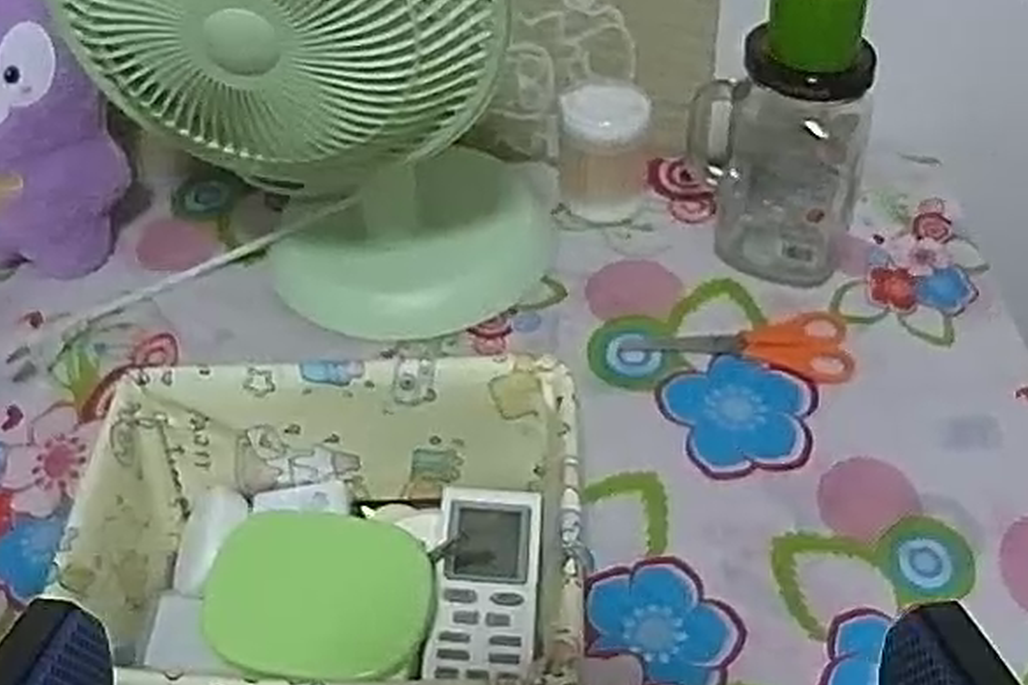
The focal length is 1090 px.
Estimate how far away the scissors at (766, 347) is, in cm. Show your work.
Real span ≈ 11.2 cm
Endpoints: (649, 347), (847, 347)
Span in the image = 847 − 649 = 198 px
Depth = focal length × real span ÷ span in the image = 1090 × 11.2 ÷ 198 = 61.7 cm
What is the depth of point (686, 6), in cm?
65.7
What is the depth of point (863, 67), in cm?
53.2
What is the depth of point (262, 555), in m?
0.424
